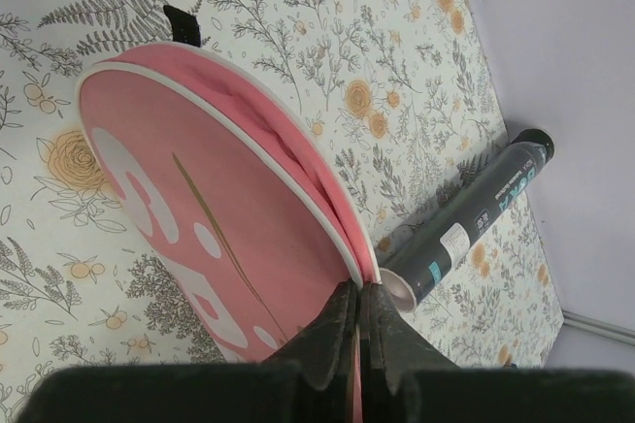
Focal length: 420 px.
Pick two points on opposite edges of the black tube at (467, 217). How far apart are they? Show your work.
True size ~ 5.9 cm
Edges: (451, 201), (483, 233)
Size in pixels = sqrt((483 - 451)**2 + (233 - 201)**2) = 45 px
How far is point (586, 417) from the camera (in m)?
0.03
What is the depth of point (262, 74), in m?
0.37
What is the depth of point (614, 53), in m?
0.53
